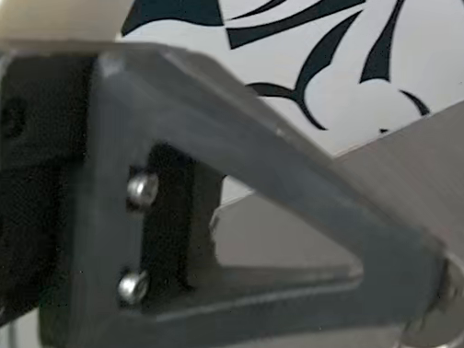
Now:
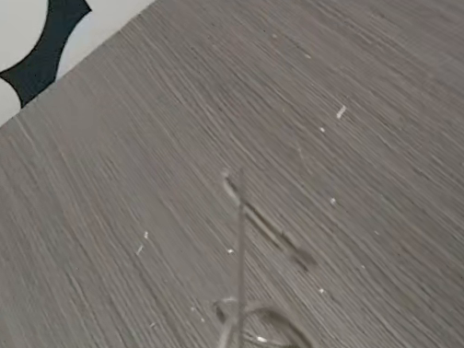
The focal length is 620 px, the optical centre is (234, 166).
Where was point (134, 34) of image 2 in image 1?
hidden
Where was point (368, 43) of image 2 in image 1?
out of view
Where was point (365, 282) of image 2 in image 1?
out of view
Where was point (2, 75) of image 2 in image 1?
hidden
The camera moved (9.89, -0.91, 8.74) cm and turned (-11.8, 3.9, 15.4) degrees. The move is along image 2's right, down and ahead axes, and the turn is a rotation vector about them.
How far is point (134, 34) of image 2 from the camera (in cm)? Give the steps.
Match in image 1: hidden, so can't triangulate
Estimated depth ≈ 57.2 cm
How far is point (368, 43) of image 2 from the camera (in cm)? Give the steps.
Match in image 1: out of view, so can't triangulate
Estimated depth ≈ 45.8 cm
